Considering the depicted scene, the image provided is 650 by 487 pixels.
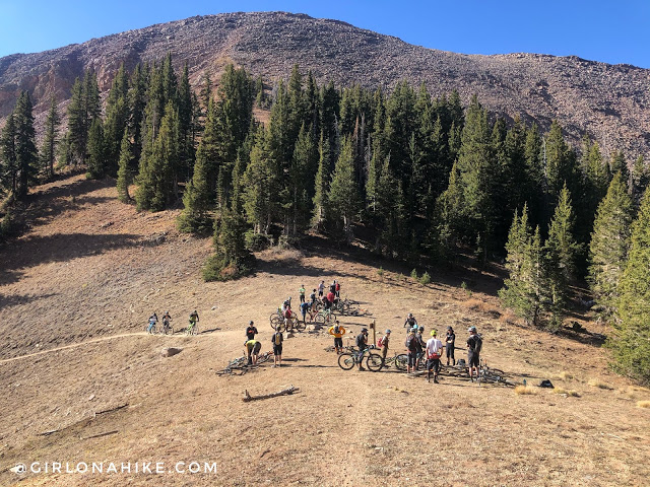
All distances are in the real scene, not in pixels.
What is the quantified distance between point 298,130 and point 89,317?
4108 centimetres

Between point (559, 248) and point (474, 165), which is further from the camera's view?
point (474, 165)

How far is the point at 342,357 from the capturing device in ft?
55.9

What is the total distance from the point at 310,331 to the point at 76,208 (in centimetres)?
4969

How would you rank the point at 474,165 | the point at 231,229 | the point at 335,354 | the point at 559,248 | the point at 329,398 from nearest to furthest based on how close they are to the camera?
the point at 329,398, the point at 335,354, the point at 231,229, the point at 559,248, the point at 474,165

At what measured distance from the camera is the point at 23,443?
14.4m

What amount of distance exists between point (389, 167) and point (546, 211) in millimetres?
23170

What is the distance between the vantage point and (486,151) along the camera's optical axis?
167 ft

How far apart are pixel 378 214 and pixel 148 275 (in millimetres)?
27681

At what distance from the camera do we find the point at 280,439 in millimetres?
9656

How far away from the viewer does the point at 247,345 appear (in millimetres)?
17047

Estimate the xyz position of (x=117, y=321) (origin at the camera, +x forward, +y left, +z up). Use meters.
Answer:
(29.31, 16.41, -6.14)

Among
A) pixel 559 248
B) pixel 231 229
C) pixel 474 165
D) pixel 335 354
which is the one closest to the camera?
pixel 335 354

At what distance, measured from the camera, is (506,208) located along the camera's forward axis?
52406 mm

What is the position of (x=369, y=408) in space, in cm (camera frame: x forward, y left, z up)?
(1122, -134, -499)

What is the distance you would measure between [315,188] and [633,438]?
135 ft

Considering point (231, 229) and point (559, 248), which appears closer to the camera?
point (231, 229)

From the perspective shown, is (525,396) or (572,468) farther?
(525,396)

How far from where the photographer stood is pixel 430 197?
51312 mm

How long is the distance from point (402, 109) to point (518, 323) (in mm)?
44192

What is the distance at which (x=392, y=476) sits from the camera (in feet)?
25.1

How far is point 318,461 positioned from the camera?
8.45 meters

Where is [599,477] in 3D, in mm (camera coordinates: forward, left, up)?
(7375, -5461, -4653)
